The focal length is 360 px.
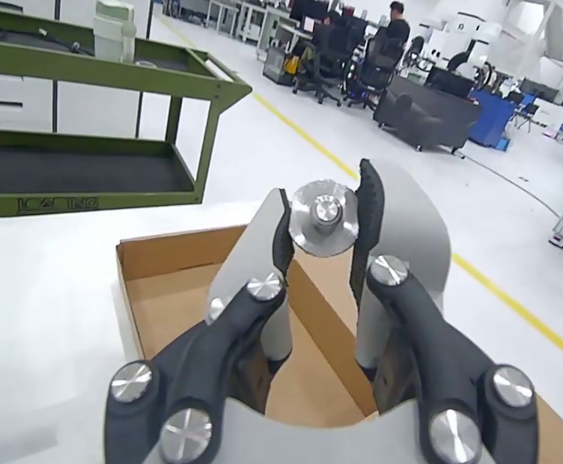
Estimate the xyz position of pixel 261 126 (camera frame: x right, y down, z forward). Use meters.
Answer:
(-0.164, -0.824, 2.835)

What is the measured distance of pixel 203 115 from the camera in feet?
9.025

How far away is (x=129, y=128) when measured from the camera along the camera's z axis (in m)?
1.869

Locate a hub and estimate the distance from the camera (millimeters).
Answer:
[321,218], 113 millimeters

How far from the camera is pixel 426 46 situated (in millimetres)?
3703

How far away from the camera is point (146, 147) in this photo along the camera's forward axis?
1212 mm

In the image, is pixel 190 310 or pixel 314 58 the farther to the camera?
pixel 314 58

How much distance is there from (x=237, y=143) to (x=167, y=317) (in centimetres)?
207.2

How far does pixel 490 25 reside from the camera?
3154mm

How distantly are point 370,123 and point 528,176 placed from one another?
2.173 meters

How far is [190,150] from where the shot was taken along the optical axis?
7.174 ft

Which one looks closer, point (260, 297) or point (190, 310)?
point (260, 297)

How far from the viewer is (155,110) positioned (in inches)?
99.90

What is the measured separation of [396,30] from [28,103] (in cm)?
391.4

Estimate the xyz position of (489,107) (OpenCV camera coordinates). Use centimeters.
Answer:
(272.2, -162.7, 422.7)

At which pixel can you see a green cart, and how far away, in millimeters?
(41, 108), 1637 millimeters

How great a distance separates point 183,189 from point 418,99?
10.453ft

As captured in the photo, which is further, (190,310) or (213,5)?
(213,5)

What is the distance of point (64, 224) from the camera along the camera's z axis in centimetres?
59.0
